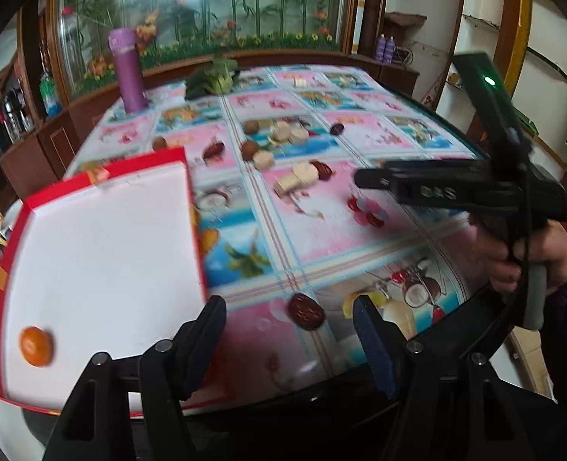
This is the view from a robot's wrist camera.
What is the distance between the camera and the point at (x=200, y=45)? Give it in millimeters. Roughly 972 millimeters.
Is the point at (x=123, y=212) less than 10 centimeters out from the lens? No.
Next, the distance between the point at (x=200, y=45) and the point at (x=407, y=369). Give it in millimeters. I get 1512 millimeters.
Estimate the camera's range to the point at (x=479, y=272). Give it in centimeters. Looks like 18.0 centimeters.
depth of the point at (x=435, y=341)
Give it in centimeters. The point at (x=435, y=341) sits about 13.7 centimeters away.
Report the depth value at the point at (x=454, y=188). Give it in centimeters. Estimated at 10.5 centimeters.
